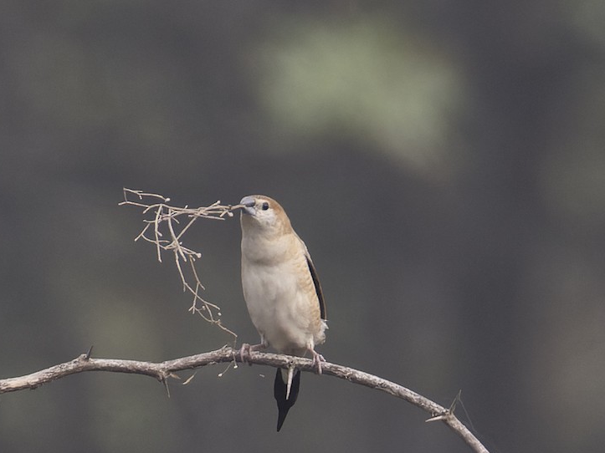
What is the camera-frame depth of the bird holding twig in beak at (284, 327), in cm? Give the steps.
Opposite edges: (275, 199), (278, 431)
Physical size parallel to the image plane: about 9.4 cm
Size in the image = sqrt((278 - 275)^2 + (431 - 199)^2) = 232 px
Focal length: about 17400 px
Depth = focal length * physical size / size in the image = 17400 * 9.4 / 232 = 705.0 cm
